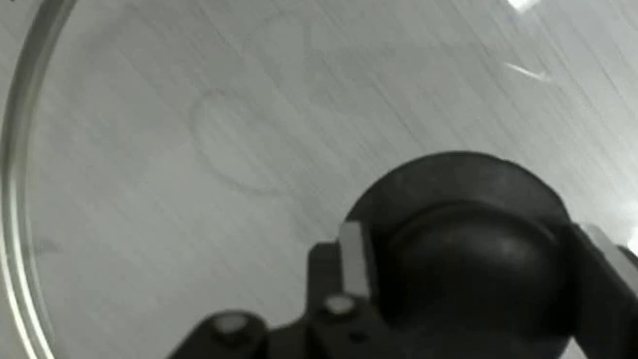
Prompt: Which is closer: the surface at (x=345, y=229), the surface at (x=61, y=60)?
Response: the surface at (x=345, y=229)

Prompt: Camera-to-lid at (x=217, y=73) range (centimeters)?
Response: approximately 28.3 cm

Prompt: What's the distance from my viewpoint to the surface at (x=244, y=336) (centimeters)?
Response: approximately 11.6 cm

Prompt: Please give distance of the surface at (x=61, y=60) from the lid at (x=217, y=73). Report lengths in centimeters.
Response: approximately 6.1 cm

